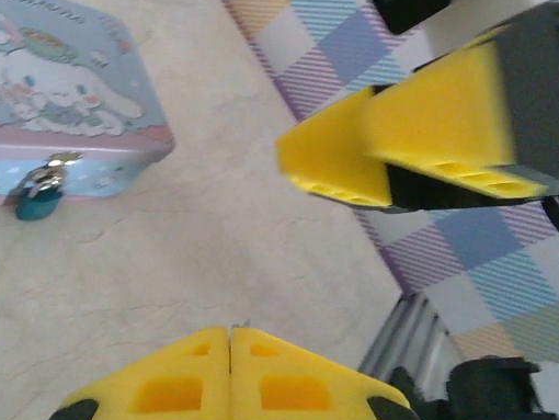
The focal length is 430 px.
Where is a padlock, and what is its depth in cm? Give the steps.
Position in the image: (40, 197)
Endpoints: (27, 175), (63, 193)
Size in the image = √((63 − 27)² + (193 − 175)²) = 40 px
Actual size ≈ 2.6 cm
Depth = focal length × actual size ÷ size in the image = 430 × 2.6 ÷ 40 = 27.9 cm
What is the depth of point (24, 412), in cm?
23.1
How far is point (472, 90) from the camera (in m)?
0.118
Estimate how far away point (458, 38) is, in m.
0.194
